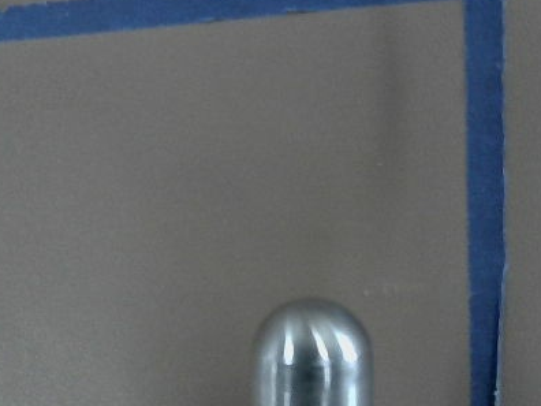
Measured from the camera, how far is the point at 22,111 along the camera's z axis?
0.189m

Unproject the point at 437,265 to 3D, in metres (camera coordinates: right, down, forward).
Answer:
(0.047, 0.018, 0.177)

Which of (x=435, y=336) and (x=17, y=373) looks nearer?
(x=435, y=336)

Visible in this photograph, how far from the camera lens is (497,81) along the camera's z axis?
0.167 metres

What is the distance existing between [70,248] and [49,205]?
0.014 metres

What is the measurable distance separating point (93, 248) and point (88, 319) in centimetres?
2.3

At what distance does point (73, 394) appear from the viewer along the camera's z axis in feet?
0.662

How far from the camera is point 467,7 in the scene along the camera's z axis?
0.165 m

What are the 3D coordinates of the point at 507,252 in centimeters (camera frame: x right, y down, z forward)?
(6.4, 1.3, 17.3)

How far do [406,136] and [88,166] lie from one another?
0.092 metres

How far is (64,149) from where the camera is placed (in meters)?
0.189

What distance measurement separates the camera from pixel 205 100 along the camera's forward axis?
0.590 ft

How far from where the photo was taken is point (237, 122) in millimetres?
180

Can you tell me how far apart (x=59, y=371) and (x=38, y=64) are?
3.75 inches

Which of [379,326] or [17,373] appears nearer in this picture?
[379,326]

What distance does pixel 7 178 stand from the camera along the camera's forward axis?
193mm

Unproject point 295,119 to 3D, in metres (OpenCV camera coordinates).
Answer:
(0.007, -0.023, 0.177)

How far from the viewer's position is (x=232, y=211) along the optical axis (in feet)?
0.603

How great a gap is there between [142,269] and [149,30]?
0.228ft

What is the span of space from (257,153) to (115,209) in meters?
0.046
